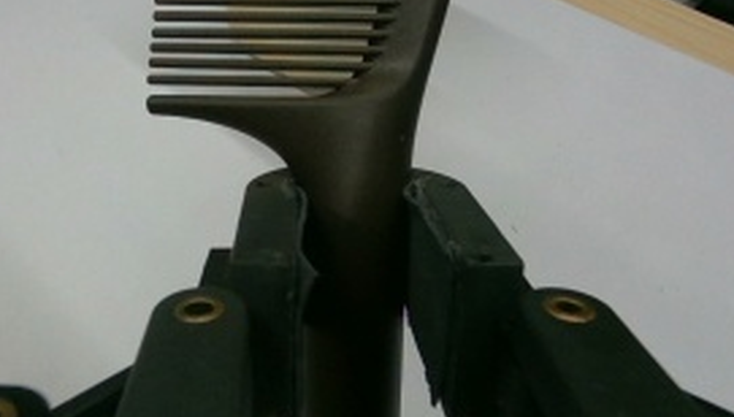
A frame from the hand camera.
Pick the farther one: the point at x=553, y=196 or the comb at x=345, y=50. point at x=553, y=196
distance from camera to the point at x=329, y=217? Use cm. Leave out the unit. 8.2
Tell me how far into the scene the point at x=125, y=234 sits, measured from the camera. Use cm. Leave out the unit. 24.4
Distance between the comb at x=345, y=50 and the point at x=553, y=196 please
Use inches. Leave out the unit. 8.8
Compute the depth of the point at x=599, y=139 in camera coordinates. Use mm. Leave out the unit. 312
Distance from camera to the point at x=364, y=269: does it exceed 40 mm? yes
